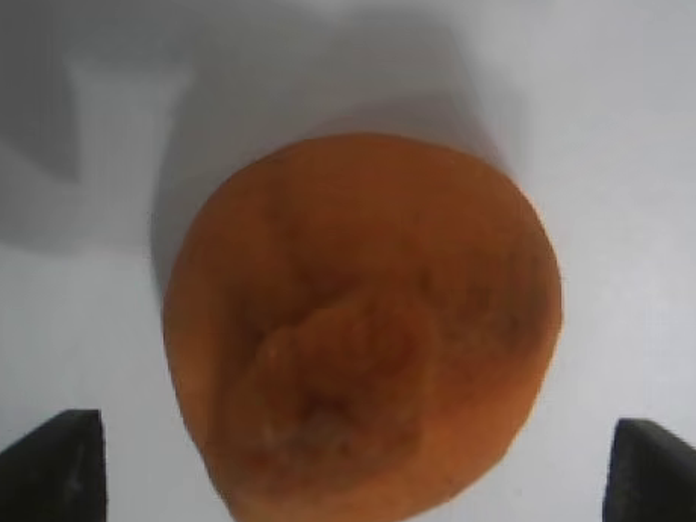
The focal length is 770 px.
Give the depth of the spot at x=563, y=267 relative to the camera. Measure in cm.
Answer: The camera is 18.1 centimetres from the spot at x=563, y=267.
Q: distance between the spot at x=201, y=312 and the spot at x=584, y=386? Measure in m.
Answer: roughly 0.097 metres
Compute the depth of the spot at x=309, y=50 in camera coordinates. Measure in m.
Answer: Depth: 0.175 metres.
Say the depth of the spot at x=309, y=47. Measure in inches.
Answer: Looks like 6.9 inches.
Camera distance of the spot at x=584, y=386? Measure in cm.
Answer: That's 18.8 centimetres.
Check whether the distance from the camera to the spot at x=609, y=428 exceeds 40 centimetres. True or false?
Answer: false
